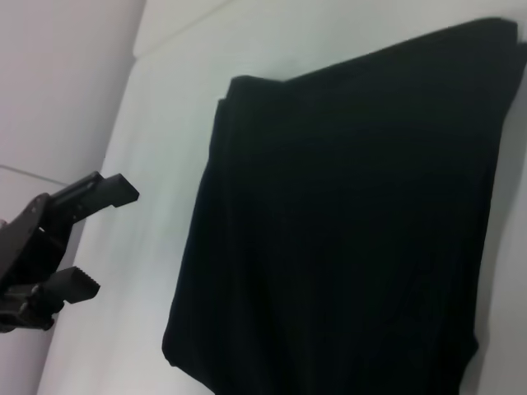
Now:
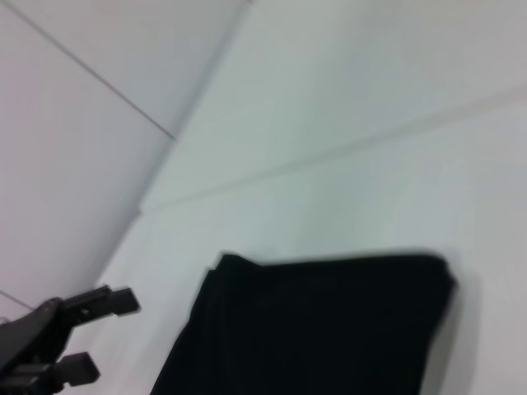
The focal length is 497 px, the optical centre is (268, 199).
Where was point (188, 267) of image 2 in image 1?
[200, 108]
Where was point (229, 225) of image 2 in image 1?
[236, 51]
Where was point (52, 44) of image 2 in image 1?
out of view
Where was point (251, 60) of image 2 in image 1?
out of view
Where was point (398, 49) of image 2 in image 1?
out of view
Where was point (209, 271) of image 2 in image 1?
[224, 106]
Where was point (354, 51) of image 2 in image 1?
out of view
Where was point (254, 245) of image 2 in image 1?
[270, 69]
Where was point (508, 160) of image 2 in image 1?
out of view
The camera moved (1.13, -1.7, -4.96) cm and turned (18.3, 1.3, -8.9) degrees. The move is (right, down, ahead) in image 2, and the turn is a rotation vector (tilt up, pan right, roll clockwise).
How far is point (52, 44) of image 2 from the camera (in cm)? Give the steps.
Match in image 1: out of view, so can't triangulate
Estimated depth: about 88.3 cm
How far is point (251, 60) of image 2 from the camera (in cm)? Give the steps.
Match in image 1: out of view, so can't triangulate
Estimated depth: about 80.2 cm
